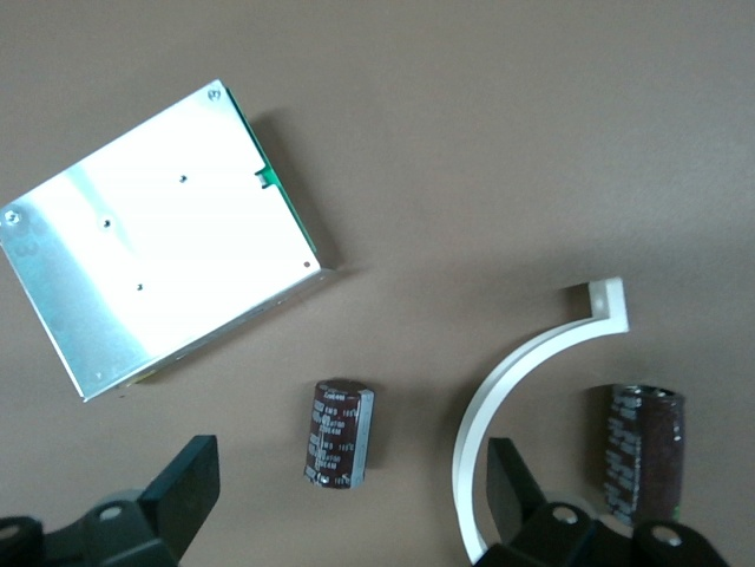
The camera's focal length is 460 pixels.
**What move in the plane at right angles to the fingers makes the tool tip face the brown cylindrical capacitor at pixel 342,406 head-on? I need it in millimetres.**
Move the gripper 8 mm to the left and 2 mm up.

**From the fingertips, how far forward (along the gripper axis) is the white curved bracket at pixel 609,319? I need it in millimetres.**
Looks like 47 mm.

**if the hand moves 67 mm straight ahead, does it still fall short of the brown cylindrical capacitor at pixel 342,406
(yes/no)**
no

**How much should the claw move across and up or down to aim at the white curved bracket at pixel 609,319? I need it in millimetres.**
Move 114 mm to the right and 44 mm up to align with the white curved bracket at pixel 609,319.

